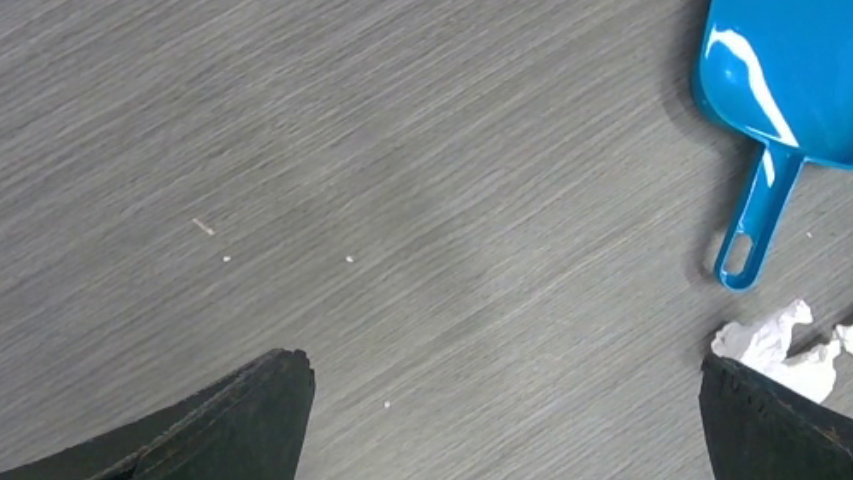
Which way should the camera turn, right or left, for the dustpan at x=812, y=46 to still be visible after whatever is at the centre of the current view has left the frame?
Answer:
right
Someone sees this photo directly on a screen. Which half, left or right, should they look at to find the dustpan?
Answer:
right
